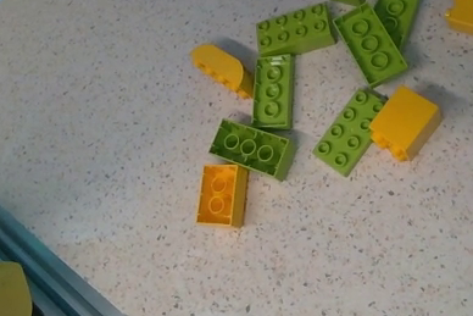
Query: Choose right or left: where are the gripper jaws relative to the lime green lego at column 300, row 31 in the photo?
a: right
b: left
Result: b
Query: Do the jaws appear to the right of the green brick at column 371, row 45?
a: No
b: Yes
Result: a
